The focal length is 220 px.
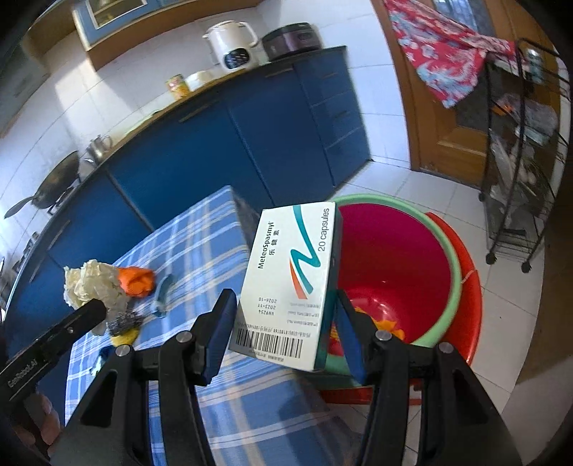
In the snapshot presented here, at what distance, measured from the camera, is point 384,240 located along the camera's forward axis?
0.336 meters

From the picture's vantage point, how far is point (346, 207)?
1.066ft

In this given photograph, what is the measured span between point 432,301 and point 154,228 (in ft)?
2.657

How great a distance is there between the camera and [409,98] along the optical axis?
81.2 centimetres

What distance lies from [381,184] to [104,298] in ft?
4.199

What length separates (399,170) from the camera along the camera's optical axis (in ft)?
3.830

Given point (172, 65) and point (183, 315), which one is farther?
point (172, 65)

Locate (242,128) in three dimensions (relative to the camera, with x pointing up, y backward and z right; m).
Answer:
(0.412, -0.751, -0.162)

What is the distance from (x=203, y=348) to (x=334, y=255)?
75mm

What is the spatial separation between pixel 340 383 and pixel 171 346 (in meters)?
0.406

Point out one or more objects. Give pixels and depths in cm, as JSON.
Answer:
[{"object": "red bin", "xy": [394, 258], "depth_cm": 34.6}, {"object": "capsule box", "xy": [294, 280], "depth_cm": 10.6}]

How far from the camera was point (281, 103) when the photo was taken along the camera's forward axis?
2.631ft

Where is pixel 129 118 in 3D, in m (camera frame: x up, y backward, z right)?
(0.621, -0.809, -0.816)

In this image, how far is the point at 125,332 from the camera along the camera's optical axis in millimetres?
248

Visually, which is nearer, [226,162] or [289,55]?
[226,162]

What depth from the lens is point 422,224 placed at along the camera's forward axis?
0.861ft

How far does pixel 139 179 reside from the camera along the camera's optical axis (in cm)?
59.0

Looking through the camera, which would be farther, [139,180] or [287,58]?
[287,58]
